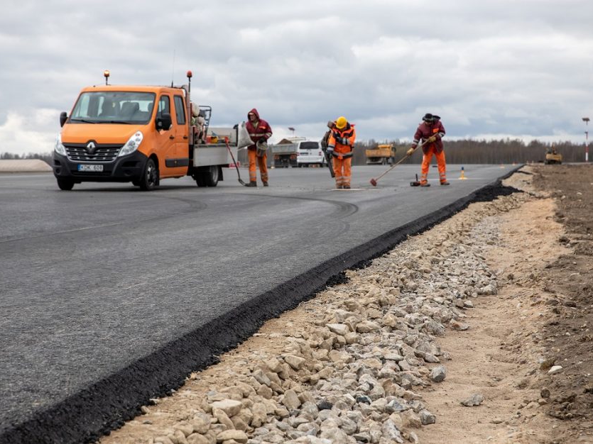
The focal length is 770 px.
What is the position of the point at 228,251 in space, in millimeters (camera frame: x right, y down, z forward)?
(-661, 285, 7492)

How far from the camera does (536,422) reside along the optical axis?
3.67 metres

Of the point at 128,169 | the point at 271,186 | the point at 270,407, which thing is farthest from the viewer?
the point at 271,186

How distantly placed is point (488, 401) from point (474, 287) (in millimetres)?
3155

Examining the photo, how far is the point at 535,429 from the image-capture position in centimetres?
357

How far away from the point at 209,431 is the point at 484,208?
12.5 metres

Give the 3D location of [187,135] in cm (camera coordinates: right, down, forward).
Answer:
(-276, -221, 1962)

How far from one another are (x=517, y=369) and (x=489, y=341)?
2.66ft

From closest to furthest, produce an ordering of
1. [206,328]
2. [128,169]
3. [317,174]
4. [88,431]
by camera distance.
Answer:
[88,431] < [206,328] < [128,169] < [317,174]

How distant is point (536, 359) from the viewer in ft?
15.7

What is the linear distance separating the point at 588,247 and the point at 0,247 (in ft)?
21.4

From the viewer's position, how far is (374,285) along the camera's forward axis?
21.2 ft

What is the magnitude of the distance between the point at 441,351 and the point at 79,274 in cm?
286

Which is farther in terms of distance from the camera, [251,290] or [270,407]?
[251,290]

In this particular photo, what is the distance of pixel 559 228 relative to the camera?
11.2 metres

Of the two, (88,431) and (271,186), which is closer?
(88,431)

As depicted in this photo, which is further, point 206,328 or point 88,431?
point 206,328

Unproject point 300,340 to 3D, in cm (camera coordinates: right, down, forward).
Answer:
(2, 69, 449)

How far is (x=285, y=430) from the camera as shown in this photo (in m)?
3.33

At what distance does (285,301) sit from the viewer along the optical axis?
18.2 ft

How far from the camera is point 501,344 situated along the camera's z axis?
17.7 ft

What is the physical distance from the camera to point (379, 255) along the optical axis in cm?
802

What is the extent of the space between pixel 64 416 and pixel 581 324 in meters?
3.74
